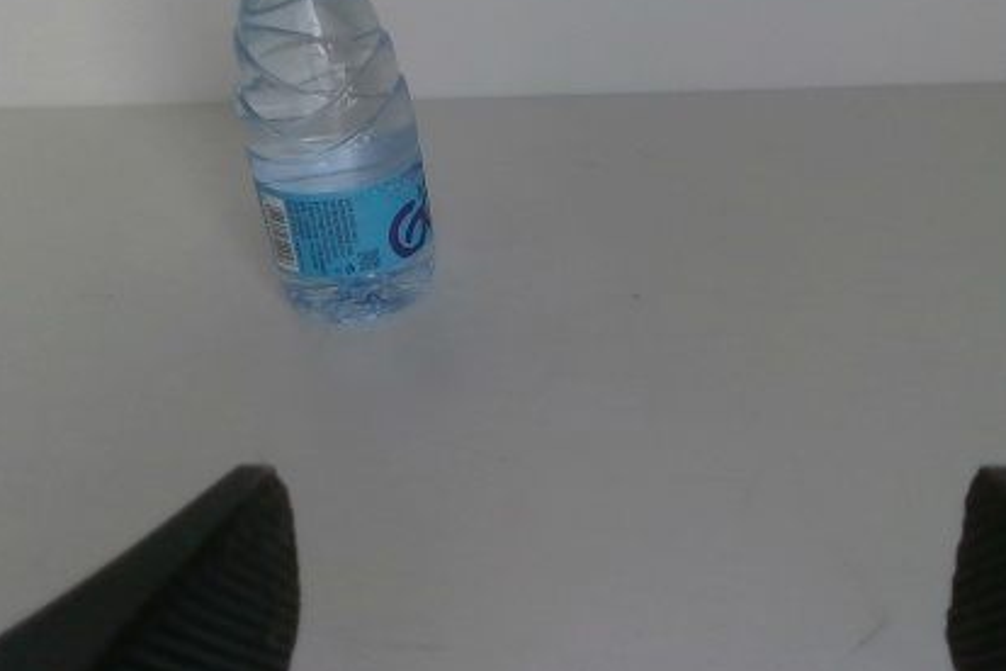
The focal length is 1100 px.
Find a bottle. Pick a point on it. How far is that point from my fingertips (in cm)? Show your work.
Where the fingertips would meet: pixel (623, 547), depth: about 11.9 cm
Bottle: pixel (324, 110), depth: about 38.5 cm
Ahead = object depth - fingertip depth = 38.5 - 11.9 = 26.6 cm
Right of the fingertips: about -8.8 cm
Down from the fingertips: about -8.1 cm
Distance = sqrt(ahead^2 + right^2 + down^2) = sqrt(26.6^2 + (-8.8)^2 + (-8.1)^2) = 29.2 cm
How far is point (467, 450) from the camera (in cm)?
37.1
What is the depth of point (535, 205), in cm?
53.3
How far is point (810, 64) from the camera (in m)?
0.62
